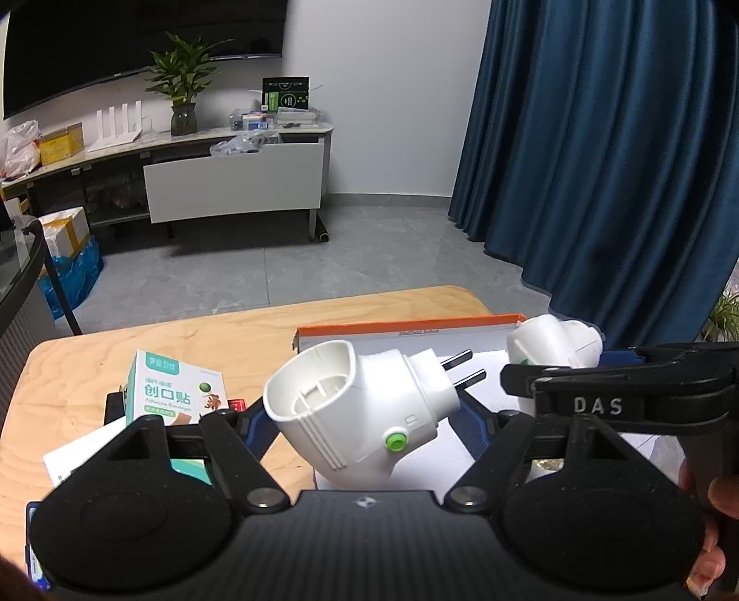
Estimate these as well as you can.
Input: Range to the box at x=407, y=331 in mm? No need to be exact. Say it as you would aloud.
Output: Three hundred eleven millimetres.
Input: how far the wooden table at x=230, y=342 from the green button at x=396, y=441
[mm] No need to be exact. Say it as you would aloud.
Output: Two hundred sixty-three millimetres.
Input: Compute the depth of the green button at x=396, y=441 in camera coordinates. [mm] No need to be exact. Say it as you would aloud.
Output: One hundred thirteen millimetres.
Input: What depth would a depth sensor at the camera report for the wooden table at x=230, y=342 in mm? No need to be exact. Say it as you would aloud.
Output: Three hundred twenty-eight millimetres.
